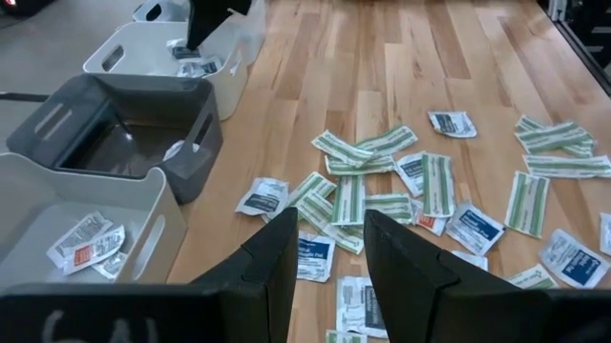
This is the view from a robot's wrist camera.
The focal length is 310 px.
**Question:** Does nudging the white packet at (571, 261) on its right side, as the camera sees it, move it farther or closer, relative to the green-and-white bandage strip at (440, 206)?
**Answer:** closer

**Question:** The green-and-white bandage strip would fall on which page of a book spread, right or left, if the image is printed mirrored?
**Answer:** left

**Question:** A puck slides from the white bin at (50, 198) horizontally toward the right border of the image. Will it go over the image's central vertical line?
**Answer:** yes

